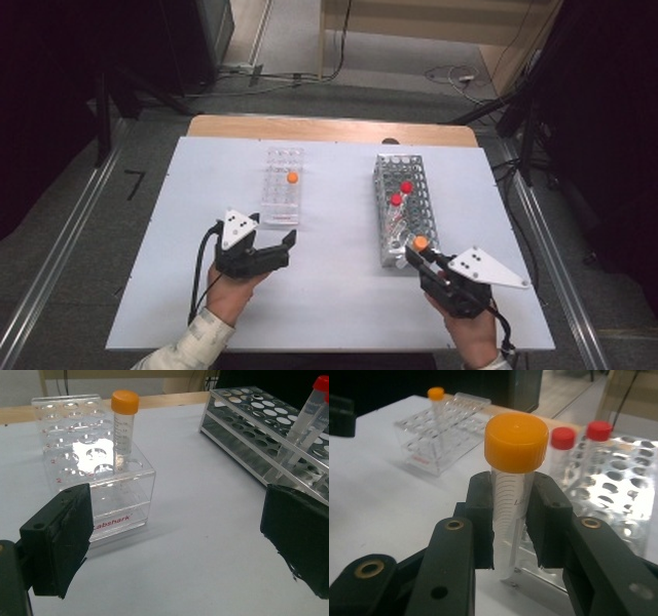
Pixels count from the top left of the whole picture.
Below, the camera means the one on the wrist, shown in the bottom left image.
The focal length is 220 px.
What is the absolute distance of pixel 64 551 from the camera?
0.07m

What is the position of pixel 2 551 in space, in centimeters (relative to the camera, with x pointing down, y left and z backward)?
(1.6, 4.4, -5.8)

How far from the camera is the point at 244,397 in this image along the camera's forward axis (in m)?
0.34

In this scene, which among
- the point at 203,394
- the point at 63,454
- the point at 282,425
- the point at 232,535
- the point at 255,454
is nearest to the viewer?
the point at 63,454

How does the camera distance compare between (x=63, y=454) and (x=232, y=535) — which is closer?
(x=63, y=454)

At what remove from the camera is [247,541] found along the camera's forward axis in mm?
242

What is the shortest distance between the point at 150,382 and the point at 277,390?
1.57 metres

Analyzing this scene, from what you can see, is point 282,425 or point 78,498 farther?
point 282,425

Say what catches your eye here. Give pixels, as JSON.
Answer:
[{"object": "clear plastic rack", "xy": [91, 473]}]

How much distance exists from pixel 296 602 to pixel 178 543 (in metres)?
0.12

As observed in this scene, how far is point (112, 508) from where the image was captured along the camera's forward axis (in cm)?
19.4

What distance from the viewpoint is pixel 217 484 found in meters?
0.30

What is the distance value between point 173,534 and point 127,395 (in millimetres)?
139

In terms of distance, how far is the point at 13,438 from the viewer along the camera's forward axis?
0.30 m

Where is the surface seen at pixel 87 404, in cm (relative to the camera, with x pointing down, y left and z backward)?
(-10.5, 9.1, -25.8)

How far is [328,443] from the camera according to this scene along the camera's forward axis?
27.3cm

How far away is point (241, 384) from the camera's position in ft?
4.56

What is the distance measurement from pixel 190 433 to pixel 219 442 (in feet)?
0.19
